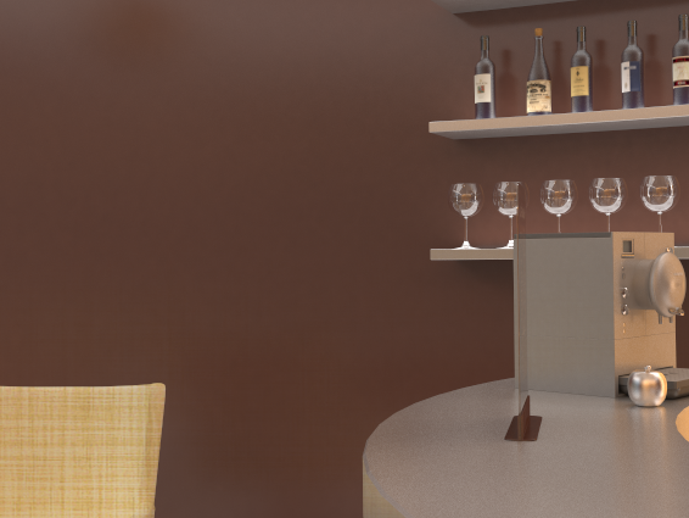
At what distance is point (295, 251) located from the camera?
4008mm

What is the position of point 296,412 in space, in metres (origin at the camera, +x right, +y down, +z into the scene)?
(-0.18, 0.57, 4.01)

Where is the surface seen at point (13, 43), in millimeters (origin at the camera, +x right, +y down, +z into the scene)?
(-1302, -850, 4251)

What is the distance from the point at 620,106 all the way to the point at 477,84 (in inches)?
18.6

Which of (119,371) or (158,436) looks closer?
(158,436)

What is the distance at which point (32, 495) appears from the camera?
3398mm

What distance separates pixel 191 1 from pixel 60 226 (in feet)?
3.31

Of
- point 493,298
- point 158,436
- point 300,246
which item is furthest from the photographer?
point 300,246

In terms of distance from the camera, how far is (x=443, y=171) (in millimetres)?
3807

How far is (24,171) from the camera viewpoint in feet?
13.9

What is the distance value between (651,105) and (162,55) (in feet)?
6.05

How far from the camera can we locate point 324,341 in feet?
13.0

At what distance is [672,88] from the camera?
3.31 meters

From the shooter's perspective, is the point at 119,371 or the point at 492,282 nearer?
the point at 492,282

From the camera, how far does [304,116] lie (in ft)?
13.1

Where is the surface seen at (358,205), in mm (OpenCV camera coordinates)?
(51, -195, 3927)

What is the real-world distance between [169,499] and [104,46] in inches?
69.2

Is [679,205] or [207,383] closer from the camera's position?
[679,205]

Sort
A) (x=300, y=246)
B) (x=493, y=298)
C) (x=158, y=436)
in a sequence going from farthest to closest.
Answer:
(x=300, y=246)
(x=493, y=298)
(x=158, y=436)

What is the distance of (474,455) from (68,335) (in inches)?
114

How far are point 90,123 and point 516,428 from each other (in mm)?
2810

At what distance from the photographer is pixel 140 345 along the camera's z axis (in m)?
4.17

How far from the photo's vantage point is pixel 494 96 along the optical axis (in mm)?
3587
